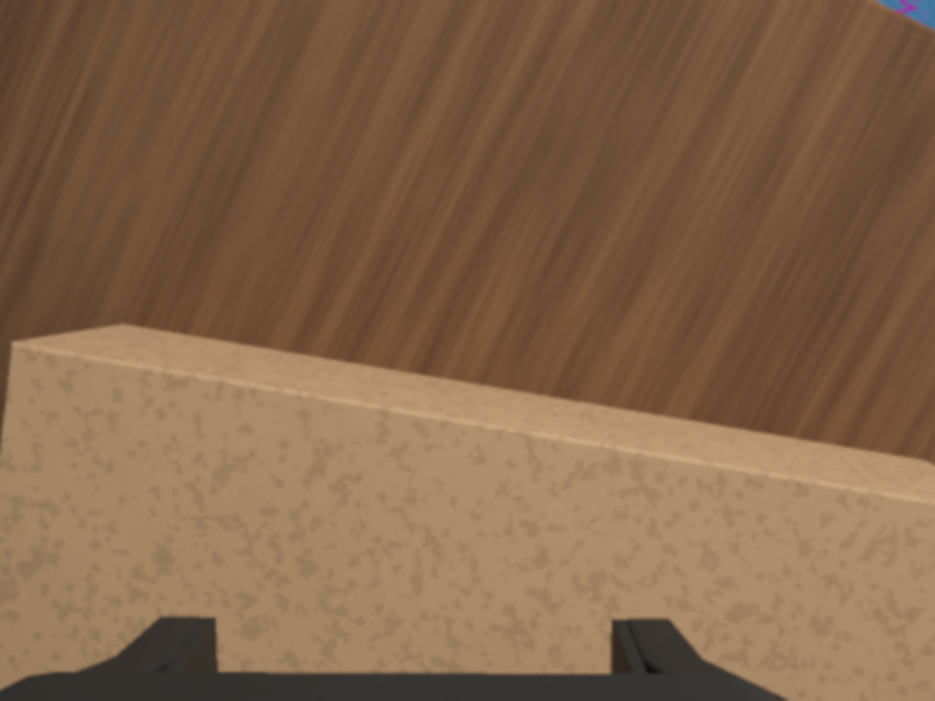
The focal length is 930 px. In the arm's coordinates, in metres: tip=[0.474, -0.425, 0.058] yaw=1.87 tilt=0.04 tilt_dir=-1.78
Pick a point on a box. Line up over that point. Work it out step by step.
Box: at (470, 530)
Where the gripper would land: (438, 554)
Offset right in the picture ≈ 0.007 m
Offset up in the picture ≈ 0.006 m
Picture right, in the arm's axes = (cos(yaw), sin(yaw)) = (cos(1.87), sin(1.87)) = (-0.295, 0.956)
Picture up, in the arm's axes = (-sin(yaw), cos(yaw)) = (-0.956, -0.295)
Move = offset right × picture right + offset up × picture up = 0.007 × (-0.295, 0.956) + 0.006 × (-0.956, -0.295) = (-0.008, 0.005) m
Target = tip + move = (0.474, -0.425) + (-0.008, 0.005) = (0.466, -0.420) m
Distance to move = √((-0.008)² + 0.005²) = 0.009 m
Lined up already (within 0.02 m)? 0.009 < 0.02, so yes
